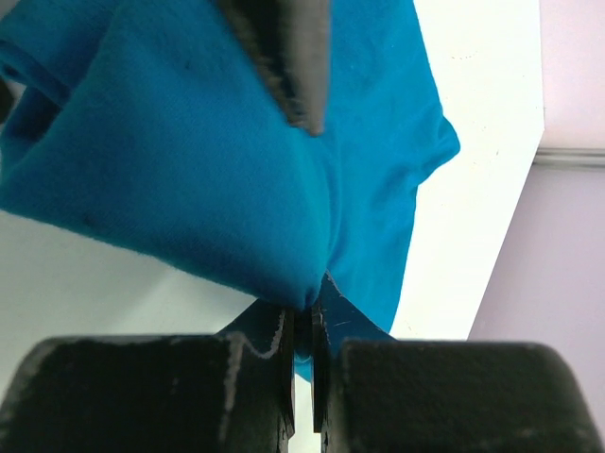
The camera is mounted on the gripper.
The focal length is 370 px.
Where in the image can you see the blue t-shirt?
(189,170)
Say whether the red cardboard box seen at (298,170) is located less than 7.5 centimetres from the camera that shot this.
Not in this picture.
Compute the depth of point (564,192) in camera coordinates. Report lengths in centimetres. No need to be exact. Write numbers in words.
Sixty-nine centimetres.
